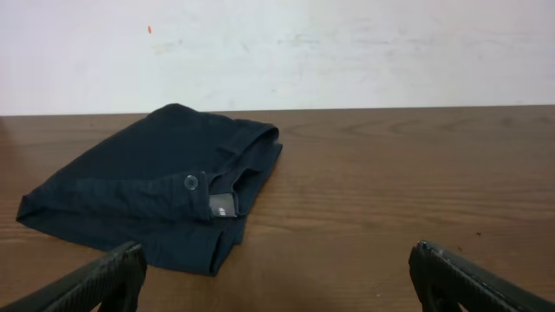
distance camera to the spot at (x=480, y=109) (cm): 63
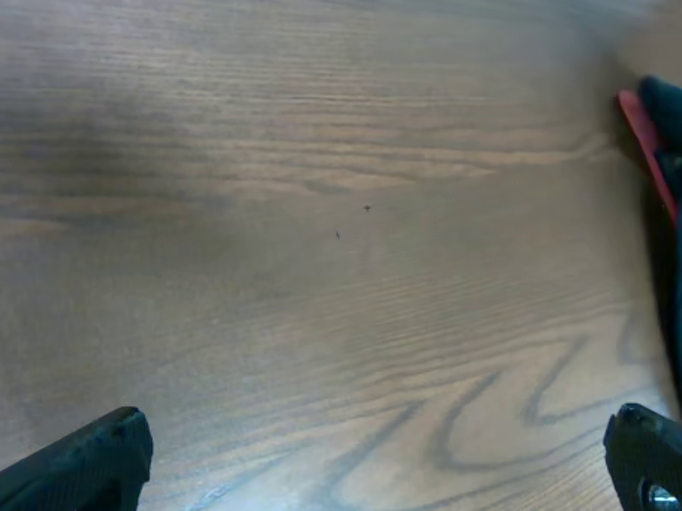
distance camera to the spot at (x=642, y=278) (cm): 51
